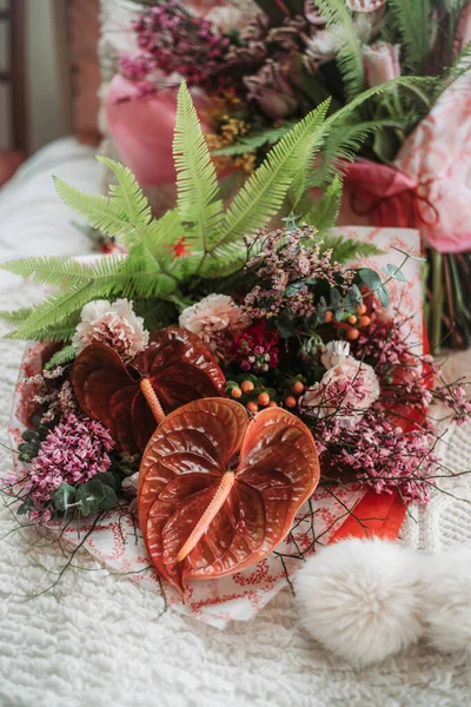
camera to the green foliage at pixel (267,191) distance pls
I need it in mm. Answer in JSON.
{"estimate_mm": 783}
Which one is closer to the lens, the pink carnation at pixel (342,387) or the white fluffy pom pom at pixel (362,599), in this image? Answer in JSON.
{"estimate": "white fluffy pom pom"}
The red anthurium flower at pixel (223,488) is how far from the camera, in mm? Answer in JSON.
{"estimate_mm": 711}
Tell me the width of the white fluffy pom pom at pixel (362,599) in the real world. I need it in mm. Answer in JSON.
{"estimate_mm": 85}
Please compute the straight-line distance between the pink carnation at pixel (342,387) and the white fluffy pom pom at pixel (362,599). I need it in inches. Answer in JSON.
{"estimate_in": 6.8}
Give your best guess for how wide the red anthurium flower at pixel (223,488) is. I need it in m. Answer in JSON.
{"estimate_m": 0.119}
